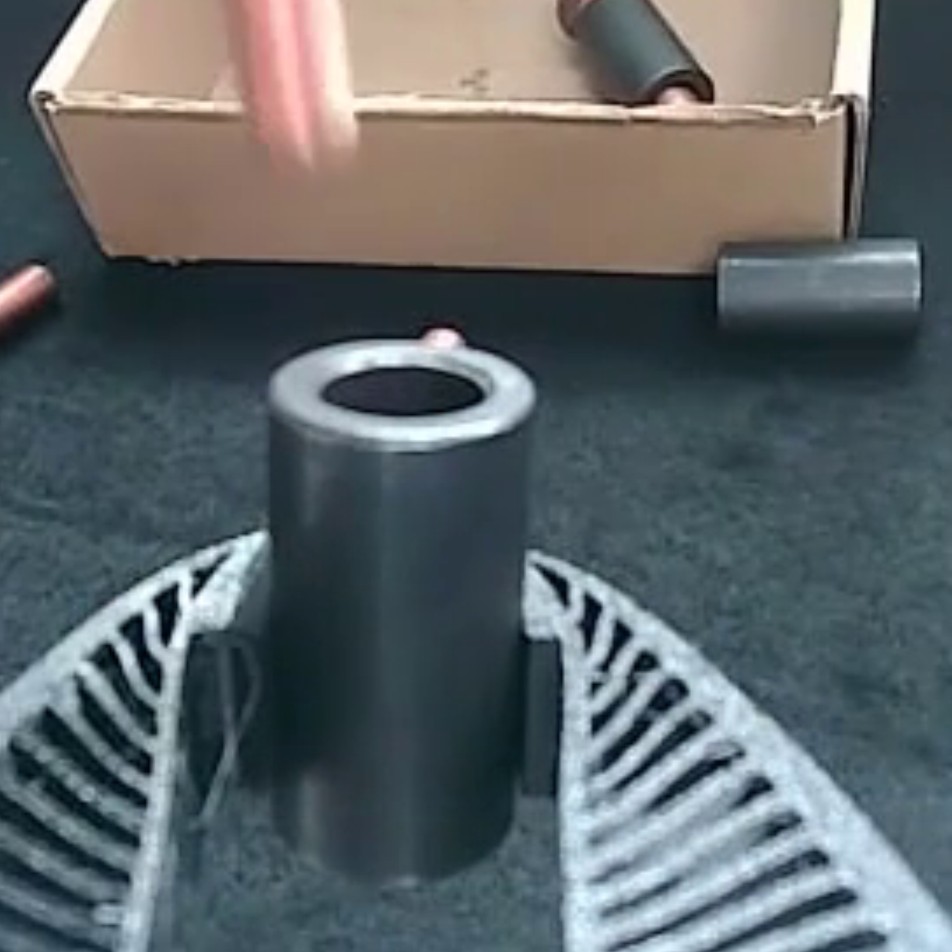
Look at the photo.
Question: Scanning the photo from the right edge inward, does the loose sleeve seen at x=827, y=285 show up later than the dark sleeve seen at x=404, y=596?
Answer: no

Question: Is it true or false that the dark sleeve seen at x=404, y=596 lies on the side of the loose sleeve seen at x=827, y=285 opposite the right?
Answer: true

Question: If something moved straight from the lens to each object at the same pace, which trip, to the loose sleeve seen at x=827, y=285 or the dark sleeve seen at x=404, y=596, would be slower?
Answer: the loose sleeve

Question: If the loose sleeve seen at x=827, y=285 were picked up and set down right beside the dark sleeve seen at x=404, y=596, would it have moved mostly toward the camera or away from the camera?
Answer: toward the camera

